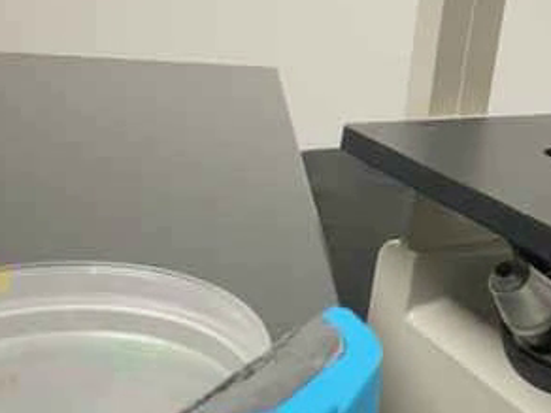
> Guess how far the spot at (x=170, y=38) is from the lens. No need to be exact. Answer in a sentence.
In camera coordinates, the spot at (x=170, y=38) has a depth of 40 inches.
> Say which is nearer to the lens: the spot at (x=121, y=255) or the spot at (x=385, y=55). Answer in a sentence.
Between the spot at (x=121, y=255) and the spot at (x=385, y=55), the one closer to the camera is the spot at (x=121, y=255).
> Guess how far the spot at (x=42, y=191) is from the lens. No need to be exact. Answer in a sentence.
The camera is separated from the spot at (x=42, y=191) by 13 inches.
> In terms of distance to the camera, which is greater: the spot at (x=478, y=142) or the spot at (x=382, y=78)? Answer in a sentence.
Of the spot at (x=478, y=142) and the spot at (x=382, y=78), the one with the larger depth is the spot at (x=382, y=78).
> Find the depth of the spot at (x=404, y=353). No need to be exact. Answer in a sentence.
The estimated depth of the spot at (x=404, y=353) from the camera is 16 inches.
